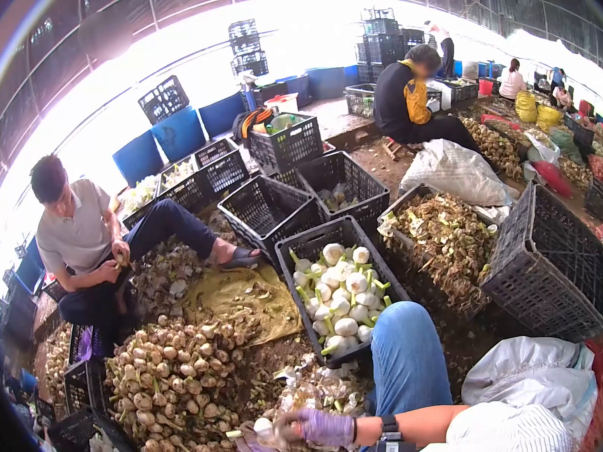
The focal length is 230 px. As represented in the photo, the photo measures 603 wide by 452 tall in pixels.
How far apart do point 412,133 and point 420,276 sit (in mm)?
1031

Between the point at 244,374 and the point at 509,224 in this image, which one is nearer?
the point at 509,224

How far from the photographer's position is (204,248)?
1.157 metres

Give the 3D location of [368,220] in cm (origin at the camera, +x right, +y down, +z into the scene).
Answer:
(29.1, -2.5, 97.5)

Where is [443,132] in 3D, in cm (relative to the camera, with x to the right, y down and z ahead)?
(98.1, -66.7, 130.6)

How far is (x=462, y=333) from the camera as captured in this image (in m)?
0.629

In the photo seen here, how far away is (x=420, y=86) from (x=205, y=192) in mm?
1533

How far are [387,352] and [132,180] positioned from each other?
10.355 feet

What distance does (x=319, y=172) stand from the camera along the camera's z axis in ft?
4.151

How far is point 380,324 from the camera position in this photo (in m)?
0.457

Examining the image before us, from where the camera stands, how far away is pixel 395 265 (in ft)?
2.673

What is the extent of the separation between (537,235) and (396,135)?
3.945ft

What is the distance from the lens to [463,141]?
135.5 centimetres

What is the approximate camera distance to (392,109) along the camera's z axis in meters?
1.275

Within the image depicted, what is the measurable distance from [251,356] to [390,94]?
1613mm

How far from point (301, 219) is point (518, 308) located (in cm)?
86.7

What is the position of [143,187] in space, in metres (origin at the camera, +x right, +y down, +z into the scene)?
(-1.148, -0.285, 1.368)

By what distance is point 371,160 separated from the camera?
1.586 meters

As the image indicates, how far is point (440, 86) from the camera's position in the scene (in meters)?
2.041
